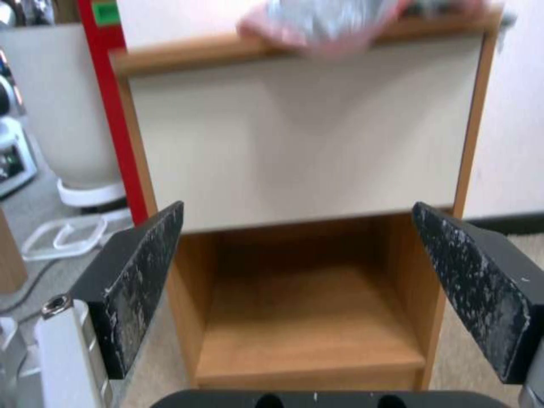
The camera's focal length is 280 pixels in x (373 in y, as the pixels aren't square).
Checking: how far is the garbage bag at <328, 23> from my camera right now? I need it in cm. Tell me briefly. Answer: The depth of the garbage bag at <328, 23> is 23.8 centimeters.
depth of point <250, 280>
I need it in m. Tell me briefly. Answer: The depth of point <250, 280> is 0.591 meters.
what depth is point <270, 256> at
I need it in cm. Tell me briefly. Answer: Point <270, 256> appears at a camera distance of 64.1 centimeters.
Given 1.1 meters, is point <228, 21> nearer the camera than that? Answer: Yes
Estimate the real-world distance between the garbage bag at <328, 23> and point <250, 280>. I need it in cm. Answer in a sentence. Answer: A straight line from the garbage bag at <328, 23> to point <250, 280> would be 43.7 centimeters long.
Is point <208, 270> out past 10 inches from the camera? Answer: Yes
